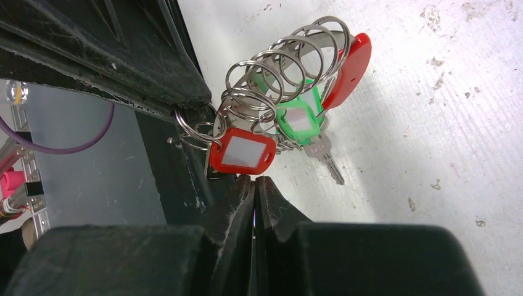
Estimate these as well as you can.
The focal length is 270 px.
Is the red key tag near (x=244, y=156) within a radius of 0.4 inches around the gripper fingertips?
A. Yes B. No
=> B
